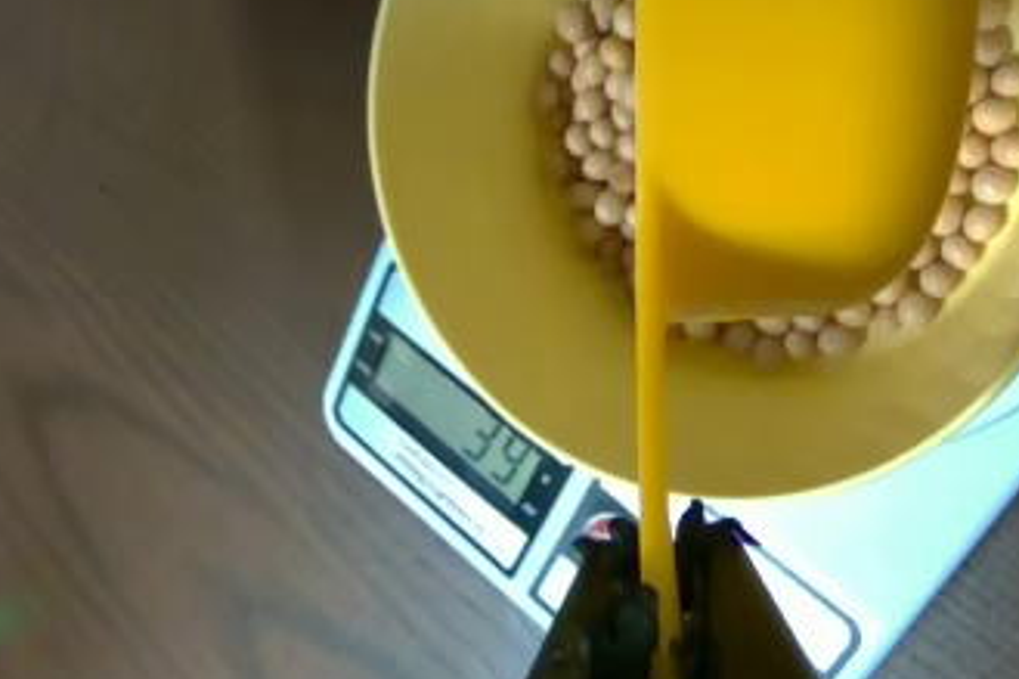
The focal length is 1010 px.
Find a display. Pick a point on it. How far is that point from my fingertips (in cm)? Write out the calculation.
Where the fingertips would meet: pixel (632, 625), depth ≈ 9.5 cm
Display: pixel (503, 460), depth ≈ 25.2 cm
Forward = object depth - fingertip depth = 25.2 - 9.5 = 15.7 cm
Right of the fingertips ≈ -3.3 cm
Down from the fingertips ≈ 1.6 cm
Total distance = √(forward² + right² + down²) = √(15.7² + (-3.3)² + 1.6²) = 16.1 cm
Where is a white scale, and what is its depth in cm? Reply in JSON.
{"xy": [862, 553], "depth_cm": 20.8}
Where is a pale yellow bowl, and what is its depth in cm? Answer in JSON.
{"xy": [800, 429], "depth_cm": 16.6}
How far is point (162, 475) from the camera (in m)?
0.328
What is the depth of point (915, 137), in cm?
9.3
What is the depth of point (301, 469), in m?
0.302
